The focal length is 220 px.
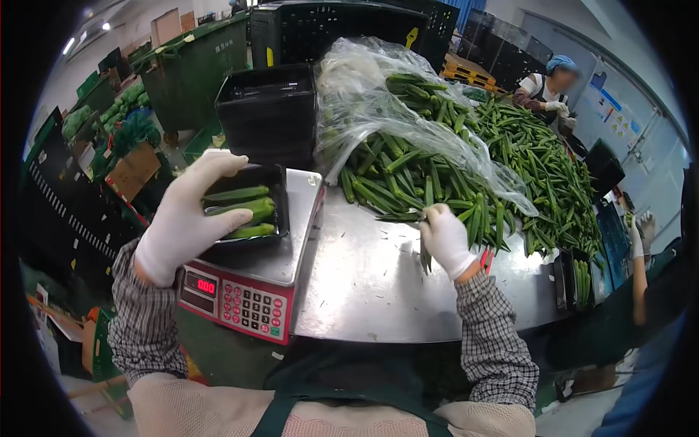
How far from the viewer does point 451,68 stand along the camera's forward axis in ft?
11.224

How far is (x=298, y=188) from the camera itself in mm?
387

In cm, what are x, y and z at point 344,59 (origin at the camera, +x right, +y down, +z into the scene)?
(-3.2, -37.5, 42.3)

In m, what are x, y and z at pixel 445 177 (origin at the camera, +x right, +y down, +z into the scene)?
(0.226, -0.111, 0.539)

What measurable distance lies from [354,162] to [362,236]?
187 mm

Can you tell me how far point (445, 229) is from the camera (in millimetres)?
351

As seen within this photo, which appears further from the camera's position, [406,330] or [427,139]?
[427,139]

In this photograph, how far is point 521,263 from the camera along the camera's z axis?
19.43 inches

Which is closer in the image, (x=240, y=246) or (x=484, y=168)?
(x=240, y=246)

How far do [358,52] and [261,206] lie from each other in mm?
431

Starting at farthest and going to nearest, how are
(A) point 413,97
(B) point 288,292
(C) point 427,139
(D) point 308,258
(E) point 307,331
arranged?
1. (A) point 413,97
2. (C) point 427,139
3. (D) point 308,258
4. (E) point 307,331
5. (B) point 288,292

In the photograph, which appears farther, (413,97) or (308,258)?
(413,97)

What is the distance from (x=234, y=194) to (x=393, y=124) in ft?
1.224

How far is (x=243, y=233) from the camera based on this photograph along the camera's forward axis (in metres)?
0.310

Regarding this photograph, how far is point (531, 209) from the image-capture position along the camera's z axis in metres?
0.517

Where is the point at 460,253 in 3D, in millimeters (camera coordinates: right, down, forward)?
(164, 54, 329)

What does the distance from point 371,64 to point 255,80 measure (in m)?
0.279

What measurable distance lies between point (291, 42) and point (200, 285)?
0.886 metres

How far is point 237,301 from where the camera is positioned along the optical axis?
1.018 ft

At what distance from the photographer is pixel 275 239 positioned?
0.335 metres

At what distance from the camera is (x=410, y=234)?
1.615 feet

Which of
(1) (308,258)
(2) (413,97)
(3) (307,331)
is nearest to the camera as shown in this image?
(3) (307,331)

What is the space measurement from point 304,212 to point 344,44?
44.1 centimetres
